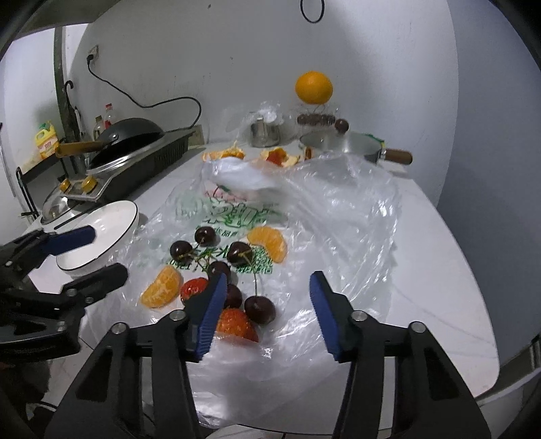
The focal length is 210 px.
**Question:** I need the actual distance from the whole orange @ (313, 87) to the white bowl @ (111, 216), not the on-screen one. In m, please. No need to be exact. Digits only.
**Answer:** 0.52

**Question:** Tell me the depth offset from the white bowl @ (111, 216) to the whole orange @ (313, 87). In m, please. No need to be exact. Digits only.
**Answer:** 0.08

**Question:** What's the camera's distance to the plastic bag @ (338, 216)? In m, please. No need to be exact. Digits only.
**Answer:** 0.19

**Question:** How far away from the viewer does the white table @ (439, 270) sit? In m, please. No need to be exact. Digits only.
**Answer:** 0.18

